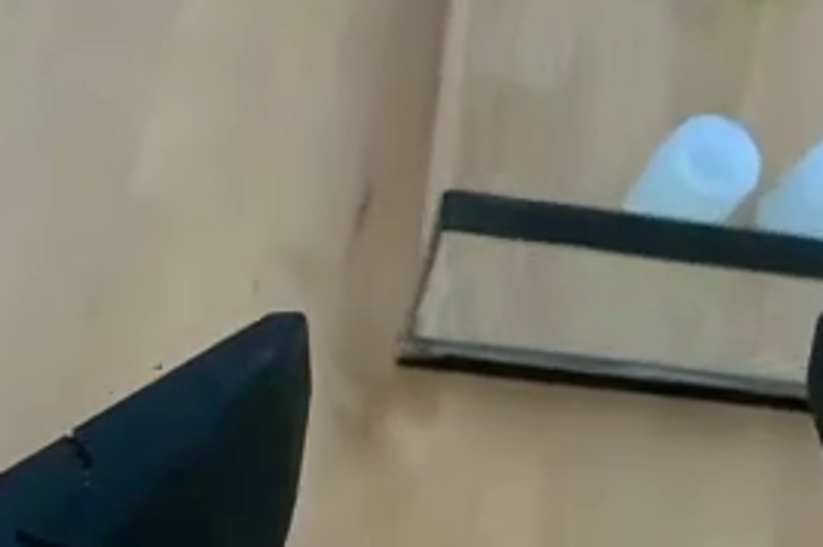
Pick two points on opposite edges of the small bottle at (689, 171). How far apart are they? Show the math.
Real size ≈ 3.3 cm
Endpoints: (659, 147), (734, 209)
Size in the image = √((734 − 659)² + (209 − 147)²) = 97 px
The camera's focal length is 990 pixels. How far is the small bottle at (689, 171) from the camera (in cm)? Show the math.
Distance = focal length × real size ÷ size in the image = 990 × 3.3 ÷ 97 = 33.7 cm
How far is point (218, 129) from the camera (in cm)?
42.2
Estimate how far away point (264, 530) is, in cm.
9.2
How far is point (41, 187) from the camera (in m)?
0.402
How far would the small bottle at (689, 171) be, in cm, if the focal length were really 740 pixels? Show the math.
Distance = focal length × real size ÷ size in the image = 740 × 3.3 ÷ 97 = 25.2 cm
